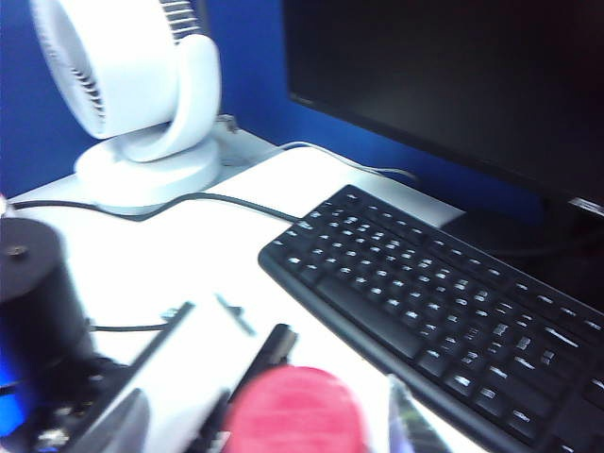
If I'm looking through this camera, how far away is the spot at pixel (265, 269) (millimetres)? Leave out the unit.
445
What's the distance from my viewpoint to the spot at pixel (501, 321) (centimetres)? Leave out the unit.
36
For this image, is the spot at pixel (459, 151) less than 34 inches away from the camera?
Yes
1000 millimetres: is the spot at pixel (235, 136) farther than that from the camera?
No
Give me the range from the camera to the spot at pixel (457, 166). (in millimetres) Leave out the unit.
524
